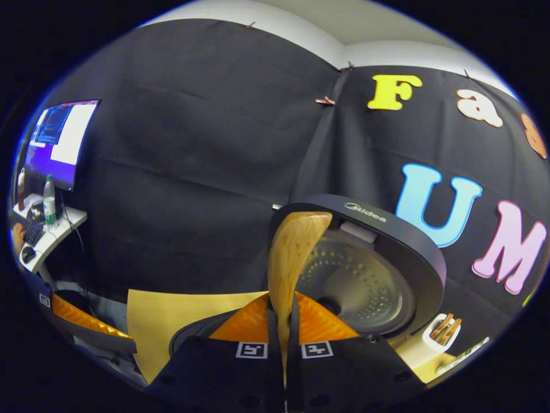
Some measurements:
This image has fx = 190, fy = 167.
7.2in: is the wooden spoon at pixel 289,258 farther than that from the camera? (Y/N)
N
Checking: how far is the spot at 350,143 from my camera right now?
Roughly 72.2cm
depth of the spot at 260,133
Roughly 84.5cm
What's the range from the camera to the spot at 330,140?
Roughly 79.7cm
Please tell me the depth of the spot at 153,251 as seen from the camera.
Roughly 82.7cm
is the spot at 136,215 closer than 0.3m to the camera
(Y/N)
N
